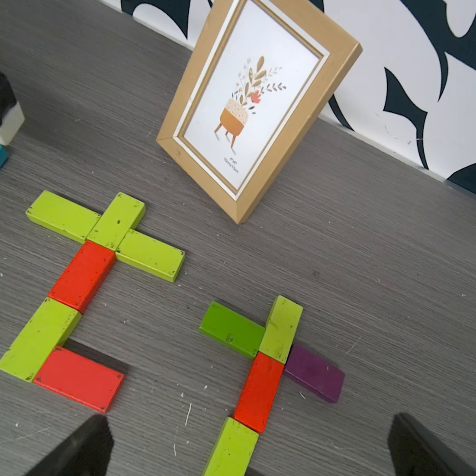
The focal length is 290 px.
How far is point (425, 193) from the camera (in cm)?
45.3
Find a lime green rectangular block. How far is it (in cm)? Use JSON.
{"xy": [64, 217], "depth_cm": 28.7}
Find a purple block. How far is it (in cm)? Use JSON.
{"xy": [310, 370], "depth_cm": 28.1}
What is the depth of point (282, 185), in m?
0.386
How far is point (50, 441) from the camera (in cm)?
22.7
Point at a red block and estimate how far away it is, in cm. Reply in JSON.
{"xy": [76, 377], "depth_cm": 23.3}
